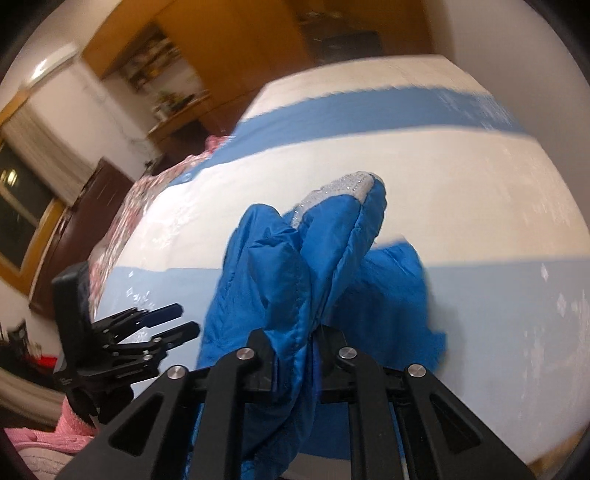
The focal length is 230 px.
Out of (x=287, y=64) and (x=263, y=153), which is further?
(x=287, y=64)

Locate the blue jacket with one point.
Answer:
[295, 258]

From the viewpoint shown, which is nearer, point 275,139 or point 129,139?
point 275,139

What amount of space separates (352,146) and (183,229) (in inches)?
17.94

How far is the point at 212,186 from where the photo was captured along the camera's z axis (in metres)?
0.576

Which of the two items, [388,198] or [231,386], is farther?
[388,198]

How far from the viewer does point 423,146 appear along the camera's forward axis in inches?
14.60

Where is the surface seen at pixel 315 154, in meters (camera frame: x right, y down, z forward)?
(0.047, -0.215, 0.471)

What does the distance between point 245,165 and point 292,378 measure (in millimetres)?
568

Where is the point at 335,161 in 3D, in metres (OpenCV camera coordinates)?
(0.085, -0.186, 0.436)

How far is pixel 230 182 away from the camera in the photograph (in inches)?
21.40

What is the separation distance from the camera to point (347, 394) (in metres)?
0.065

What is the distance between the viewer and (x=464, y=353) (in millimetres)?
191

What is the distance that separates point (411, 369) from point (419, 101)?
680 millimetres

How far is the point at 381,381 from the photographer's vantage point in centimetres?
6.1

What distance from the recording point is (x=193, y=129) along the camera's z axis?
2114 mm

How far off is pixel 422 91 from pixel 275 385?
2.597 feet

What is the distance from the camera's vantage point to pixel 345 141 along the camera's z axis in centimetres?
46.0
